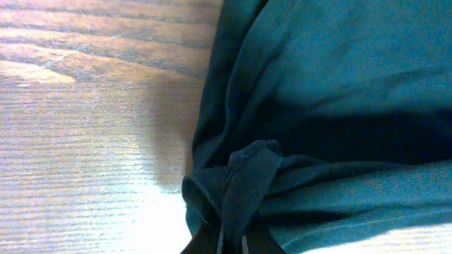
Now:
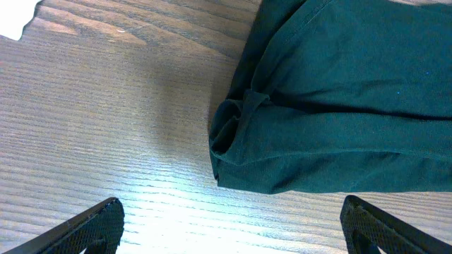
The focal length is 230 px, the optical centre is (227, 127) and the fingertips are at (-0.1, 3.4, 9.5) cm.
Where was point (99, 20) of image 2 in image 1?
[1, 59]
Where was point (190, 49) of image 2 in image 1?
[137, 77]
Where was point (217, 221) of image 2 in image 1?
out of view
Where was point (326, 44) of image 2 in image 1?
[328, 32]
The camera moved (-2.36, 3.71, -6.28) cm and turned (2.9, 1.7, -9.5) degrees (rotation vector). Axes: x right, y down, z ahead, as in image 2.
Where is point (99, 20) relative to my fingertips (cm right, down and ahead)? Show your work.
Match in image 1: (1, 59)
Lens distortion: small
Without the rotation = (1, 59) rotated by (-2.9, -1.7, 9.5) degrees = (5, 33)
Shift in x = 5 − 99 = -94 px
Pixels from centre = 5 − 227 = -222 px
Depth = (focal length × move right − pixels from centre × move ahead) / shift = (230 × (-2.36) − (-222) × (-6.28)) / (-94) = (-542.8 − 1394.16) / (-94) = -1936.96 / (-94) = 20.6 cm
Right of the camera = (x − centre x) × depth / focal length = (99 − 227) × 20.6 / 230 = -11.5 cm
Down from the camera = (y − centre y) × depth / focal length = (20 − 127) × 20.6 / 230 = -9.6 cm
From the fingertips = (right, down, depth) − fingertips = (-11.5, -9.6, 20.6) − (-0.1, 3.4, 9.5) = (-11.4, -13.0, 11.1) cm
Would closing now pinch that exact spot? no
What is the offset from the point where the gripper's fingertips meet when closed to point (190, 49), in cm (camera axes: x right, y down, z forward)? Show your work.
Match in image 1: (137, 77)
Lens distortion: small
Without the rotation = (137, 77) rotated by (-2.9, -1.7, 9.5) degrees = (139, 74)
Shift in x = 139 − 190 = -51 px
Pixels from centre = 139 − 227 = -88 px
Depth = (focal length × move right − pixels from centre × move ahead) / shift = (230 × (-2.36) − (-88) × (-6.28)) / (-51) = (-542.8 − 552.64) / (-51) = -1095.44 / (-51) = 21.5 cm
Right of the camera = (x − centre x) × depth / focal length = (190 − 227) × 21.5 / 230 = -3.5 cm
Down from the camera = (y − centre y) × depth / focal length = (49 − 127) × 21.5 / 230 = -7.3 cm
From the fingertips = (right, down, depth) − fingertips = (-3.5, -7.3, 21.5) − (-0.1, 3.4, 9.5) = (-3.4, -10.7, 12.0) cm
Would closing now pinch that exact spot? no
